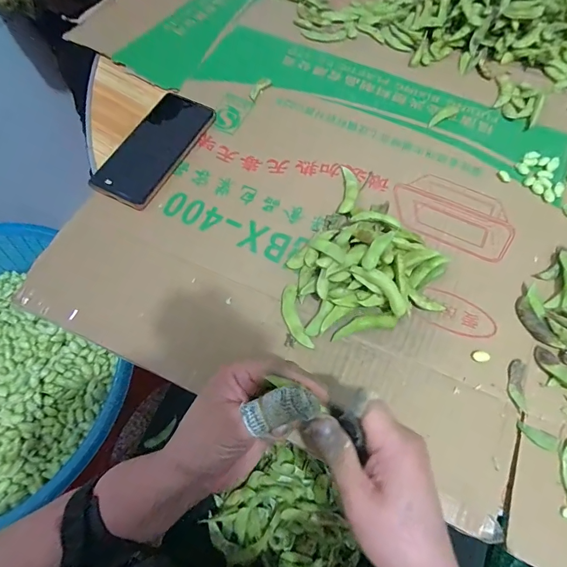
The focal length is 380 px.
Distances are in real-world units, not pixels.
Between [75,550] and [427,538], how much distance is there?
0.758 ft

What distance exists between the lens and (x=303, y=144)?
0.469m

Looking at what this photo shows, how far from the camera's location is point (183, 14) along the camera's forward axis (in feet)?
1.869

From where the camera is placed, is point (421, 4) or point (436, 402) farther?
point (421, 4)

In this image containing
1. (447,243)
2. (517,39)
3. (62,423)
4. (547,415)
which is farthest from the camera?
(517,39)

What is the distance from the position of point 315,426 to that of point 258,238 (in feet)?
0.730

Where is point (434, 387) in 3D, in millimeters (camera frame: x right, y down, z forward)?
(142, 98, 359)

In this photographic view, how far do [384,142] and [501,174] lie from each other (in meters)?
0.144

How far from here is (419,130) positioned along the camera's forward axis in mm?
485

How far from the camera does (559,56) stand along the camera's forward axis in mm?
522

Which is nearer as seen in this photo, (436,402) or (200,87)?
(436,402)

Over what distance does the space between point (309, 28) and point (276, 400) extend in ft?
1.792

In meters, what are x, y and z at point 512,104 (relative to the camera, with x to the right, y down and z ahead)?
(0.299, -0.234, 0.498)

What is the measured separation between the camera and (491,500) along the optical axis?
31.8 centimetres

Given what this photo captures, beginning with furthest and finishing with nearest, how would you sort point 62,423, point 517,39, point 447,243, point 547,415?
point 517,39
point 62,423
point 447,243
point 547,415

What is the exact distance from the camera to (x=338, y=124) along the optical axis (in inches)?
19.15

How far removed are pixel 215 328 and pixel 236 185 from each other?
0.176m

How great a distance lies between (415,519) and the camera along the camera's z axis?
0.233 m

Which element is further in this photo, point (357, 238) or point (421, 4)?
point (421, 4)

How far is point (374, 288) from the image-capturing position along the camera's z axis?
36.6cm

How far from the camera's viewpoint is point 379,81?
52.0 centimetres

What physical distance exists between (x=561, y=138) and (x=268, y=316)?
440 millimetres

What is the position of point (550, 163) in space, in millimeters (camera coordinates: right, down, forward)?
(324, -146, 462)
